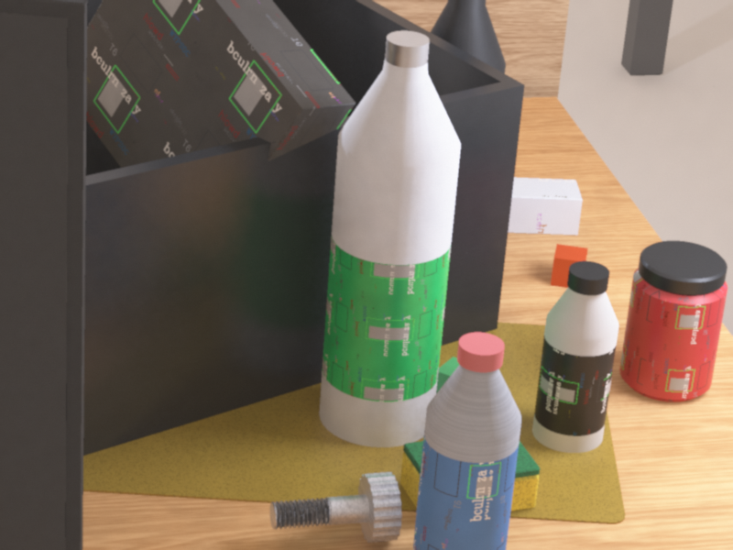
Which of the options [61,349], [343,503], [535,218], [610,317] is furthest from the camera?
[535,218]

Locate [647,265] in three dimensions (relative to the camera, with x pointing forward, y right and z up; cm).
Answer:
(165.2, 21.8, 0.7)

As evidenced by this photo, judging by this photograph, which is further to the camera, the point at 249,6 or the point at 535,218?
the point at 535,218

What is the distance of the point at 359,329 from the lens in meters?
1.55

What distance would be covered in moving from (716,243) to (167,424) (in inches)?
73.26

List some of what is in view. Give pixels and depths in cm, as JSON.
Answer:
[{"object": "bottle", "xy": [576, 363], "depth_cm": 157.2}, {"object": "box", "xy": [204, 79], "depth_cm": 157.5}]

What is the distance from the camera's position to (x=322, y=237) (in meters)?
1.61

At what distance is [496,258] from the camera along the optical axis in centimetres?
173.4

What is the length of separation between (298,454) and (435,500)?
0.625ft

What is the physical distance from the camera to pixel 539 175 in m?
2.05

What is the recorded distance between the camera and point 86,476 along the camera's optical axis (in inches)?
60.46

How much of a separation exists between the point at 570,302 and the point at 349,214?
0.18 m

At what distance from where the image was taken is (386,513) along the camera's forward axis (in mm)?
1464

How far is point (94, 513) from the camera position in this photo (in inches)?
58.96

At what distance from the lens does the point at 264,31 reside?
1.56 m

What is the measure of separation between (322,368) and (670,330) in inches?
10.78

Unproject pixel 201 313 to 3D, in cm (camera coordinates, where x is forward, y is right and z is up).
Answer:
(156.8, -12.2, -2.8)

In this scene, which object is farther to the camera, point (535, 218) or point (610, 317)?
point (535, 218)
